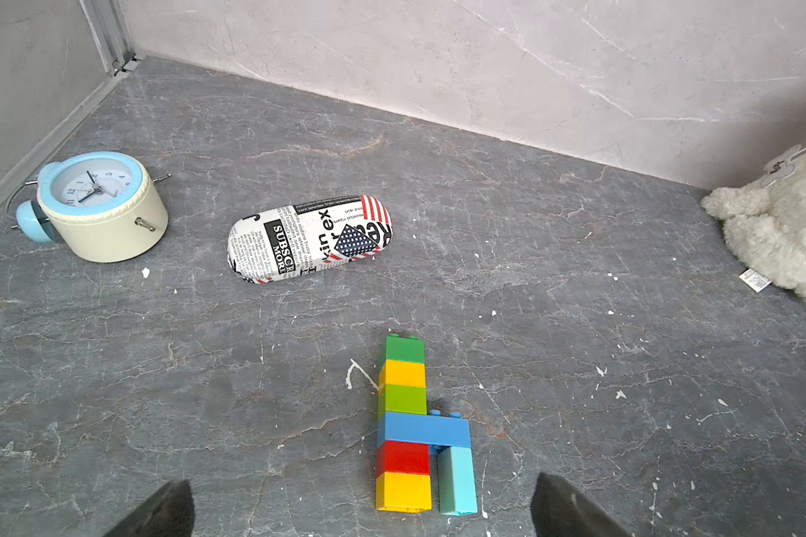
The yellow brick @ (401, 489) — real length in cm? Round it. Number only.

4

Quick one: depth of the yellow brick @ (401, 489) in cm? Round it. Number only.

23

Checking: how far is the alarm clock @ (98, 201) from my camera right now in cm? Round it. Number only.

29

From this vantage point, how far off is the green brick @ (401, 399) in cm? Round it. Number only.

26

